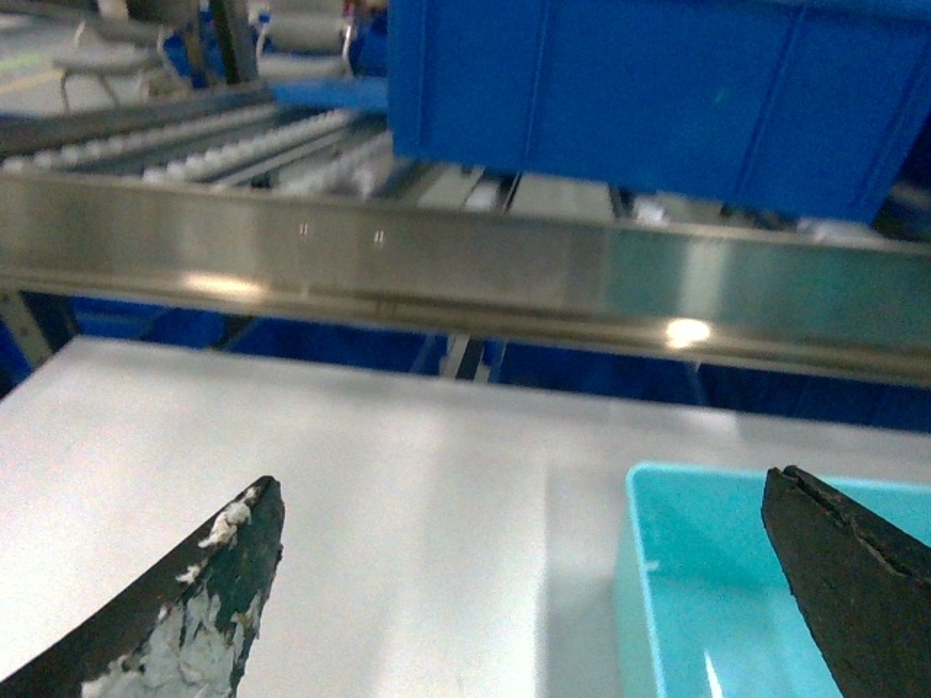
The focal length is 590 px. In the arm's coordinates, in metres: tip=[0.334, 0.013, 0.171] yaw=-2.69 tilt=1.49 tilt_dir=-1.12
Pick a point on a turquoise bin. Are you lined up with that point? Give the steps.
Turquoise bin: at (684, 583)
Spot straight below the gripper: below the image
Offset right in the image ≈ 0.129 m
Offset up in the image ≈ 0.149 m
Image right, in the arm's axes = (cos(yaw), sin(yaw)) = (cos(-2.69), sin(-2.69)) = (-0.900, -0.436)
Image up, in the arm's axes = (-sin(yaw), cos(yaw)) = (0.436, -0.900)
Move = offset right × image right + offset up × image up = 0.129 × (-0.900, -0.436) + 0.149 × (0.436, -0.900) = (-0.051, -0.190) m
Goal = tip + move = (0.334, 0.013) + (-0.051, -0.190) = (0.283, -0.177) m
Distance to move = √((-0.051)² + (-0.190)²) = 0.197 m
Lined up (within 0.02 m)? 0.197 ≥ 0.02, so no
